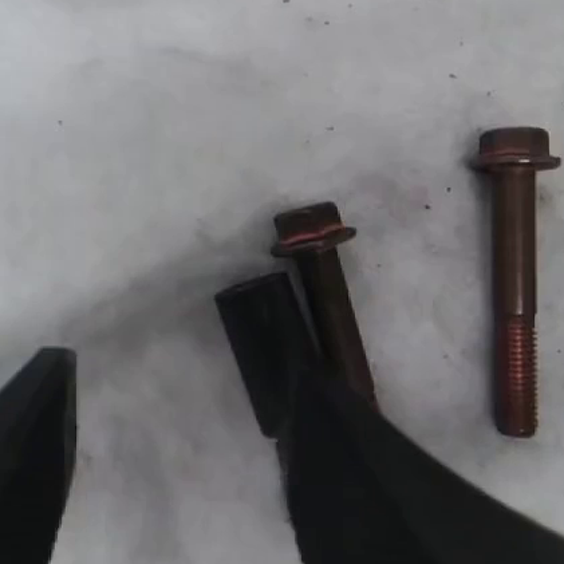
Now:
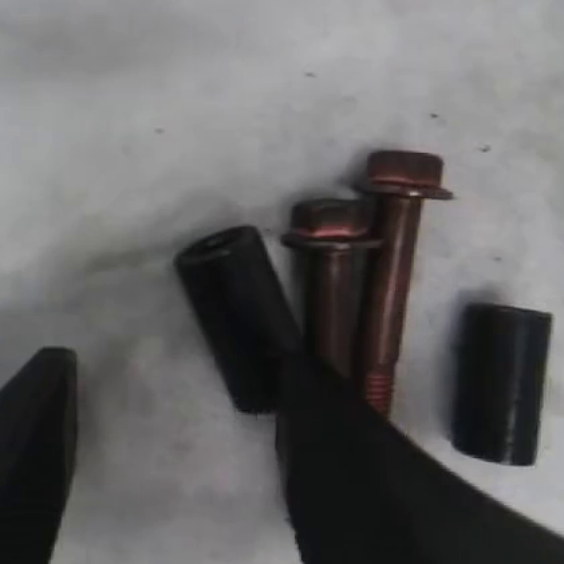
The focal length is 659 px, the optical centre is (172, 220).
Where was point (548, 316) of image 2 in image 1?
out of view
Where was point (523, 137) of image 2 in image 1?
out of view
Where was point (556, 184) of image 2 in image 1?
out of view
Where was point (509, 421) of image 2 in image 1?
out of view
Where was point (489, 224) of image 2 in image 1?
out of view
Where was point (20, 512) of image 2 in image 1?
on the gripper
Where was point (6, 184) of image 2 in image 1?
[216, 169]
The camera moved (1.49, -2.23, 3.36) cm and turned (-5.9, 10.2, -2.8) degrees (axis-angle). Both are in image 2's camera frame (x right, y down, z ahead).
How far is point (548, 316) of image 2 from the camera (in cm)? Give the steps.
Match in image 1: out of view, so can't triangulate
Estimated depth ≈ 15.1 cm
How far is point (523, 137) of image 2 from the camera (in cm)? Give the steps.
Match in image 1: out of view, so can't triangulate
Estimated depth ≈ 16.5 cm
